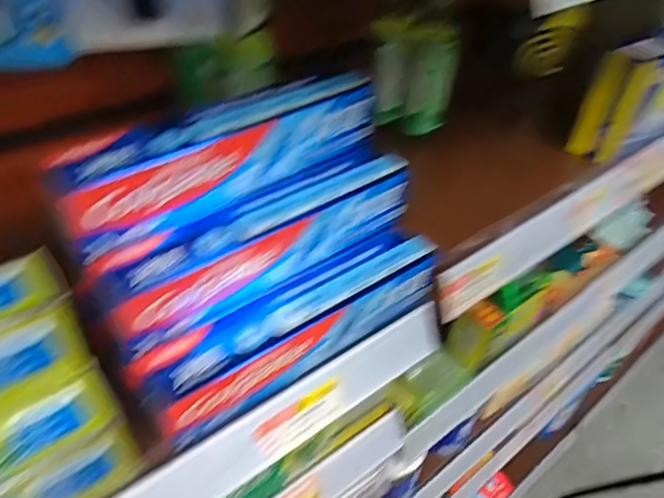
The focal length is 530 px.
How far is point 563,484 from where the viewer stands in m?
1.640

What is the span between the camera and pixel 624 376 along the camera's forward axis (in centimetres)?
198.6

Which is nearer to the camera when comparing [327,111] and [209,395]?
[209,395]

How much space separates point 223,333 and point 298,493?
8.42 inches

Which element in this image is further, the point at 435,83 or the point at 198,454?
the point at 435,83

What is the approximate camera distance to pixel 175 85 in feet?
1.385

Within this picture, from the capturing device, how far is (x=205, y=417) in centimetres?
30.0

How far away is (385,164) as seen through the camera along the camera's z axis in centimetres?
36.3

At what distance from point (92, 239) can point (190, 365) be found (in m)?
0.085

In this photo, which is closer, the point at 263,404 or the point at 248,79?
the point at 263,404

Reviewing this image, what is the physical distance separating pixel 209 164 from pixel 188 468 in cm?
17.8

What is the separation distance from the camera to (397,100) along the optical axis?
520 mm

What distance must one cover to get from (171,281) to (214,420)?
0.286 ft

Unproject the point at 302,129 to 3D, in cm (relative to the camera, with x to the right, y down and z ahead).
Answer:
(-1.9, -7.6, 33.3)

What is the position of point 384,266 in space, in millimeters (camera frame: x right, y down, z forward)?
(36, 12, 357)

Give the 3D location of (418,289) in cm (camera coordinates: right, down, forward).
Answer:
(6.3, 2.9, 38.3)

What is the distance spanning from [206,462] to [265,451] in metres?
0.039

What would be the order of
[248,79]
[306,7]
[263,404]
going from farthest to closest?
[306,7] > [248,79] > [263,404]

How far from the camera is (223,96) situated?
0.427 meters

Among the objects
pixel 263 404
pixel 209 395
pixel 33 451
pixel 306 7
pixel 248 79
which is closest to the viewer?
pixel 33 451

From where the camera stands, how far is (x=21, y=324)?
0.229 metres

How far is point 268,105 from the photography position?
32.4 centimetres

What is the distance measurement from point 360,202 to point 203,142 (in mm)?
115
